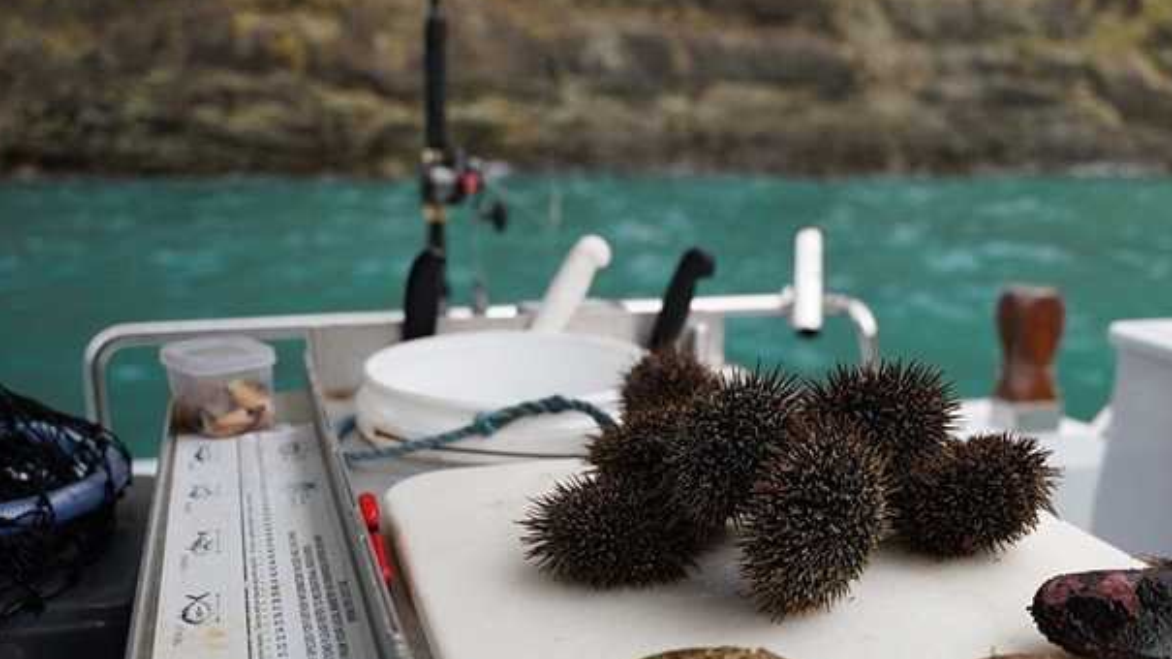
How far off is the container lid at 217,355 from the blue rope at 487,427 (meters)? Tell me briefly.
Straight line: 0.30 meters.

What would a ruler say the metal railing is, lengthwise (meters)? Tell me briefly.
0.85 meters end to end.

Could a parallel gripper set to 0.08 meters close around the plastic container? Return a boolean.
False

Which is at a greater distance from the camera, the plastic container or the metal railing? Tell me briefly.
The metal railing, I'd say.

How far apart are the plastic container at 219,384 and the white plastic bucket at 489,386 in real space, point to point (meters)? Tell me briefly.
Roughly 0.27 meters.

